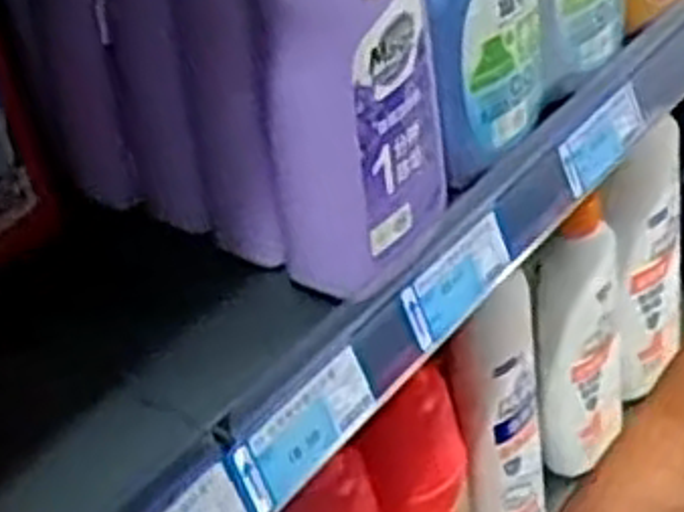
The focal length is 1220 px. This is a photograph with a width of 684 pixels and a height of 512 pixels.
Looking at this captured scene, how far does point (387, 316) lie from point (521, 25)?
0.176 m

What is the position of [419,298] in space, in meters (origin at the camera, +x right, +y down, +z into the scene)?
(0.039, 0.021, 0.612)

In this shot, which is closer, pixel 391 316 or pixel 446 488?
pixel 391 316

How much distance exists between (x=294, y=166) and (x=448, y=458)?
0.254 m

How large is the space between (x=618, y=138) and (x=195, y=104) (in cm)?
27.5

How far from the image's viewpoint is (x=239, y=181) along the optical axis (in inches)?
24.50

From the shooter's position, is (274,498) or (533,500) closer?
(274,498)

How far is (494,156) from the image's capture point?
0.655 meters

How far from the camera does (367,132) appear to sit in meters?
0.541

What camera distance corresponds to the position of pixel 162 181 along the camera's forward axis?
2.162 ft

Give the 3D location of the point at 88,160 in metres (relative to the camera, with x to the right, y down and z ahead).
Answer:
(-0.134, -0.050, 0.649)

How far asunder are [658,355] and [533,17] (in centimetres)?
40.8

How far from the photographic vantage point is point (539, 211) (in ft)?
2.252

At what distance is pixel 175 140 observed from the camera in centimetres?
63.4

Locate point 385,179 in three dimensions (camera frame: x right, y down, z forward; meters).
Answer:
(0.020, -0.036, 0.563)

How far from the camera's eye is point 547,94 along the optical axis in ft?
2.253

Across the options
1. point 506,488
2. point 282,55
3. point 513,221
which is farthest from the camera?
point 506,488

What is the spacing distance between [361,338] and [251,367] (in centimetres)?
5.3

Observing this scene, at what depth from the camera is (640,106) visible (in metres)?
0.761

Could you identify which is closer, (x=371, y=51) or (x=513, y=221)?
(x=371, y=51)

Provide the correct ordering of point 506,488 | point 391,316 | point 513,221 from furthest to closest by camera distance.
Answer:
1. point 506,488
2. point 513,221
3. point 391,316

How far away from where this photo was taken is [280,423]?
549mm

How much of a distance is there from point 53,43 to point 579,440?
50.3 cm
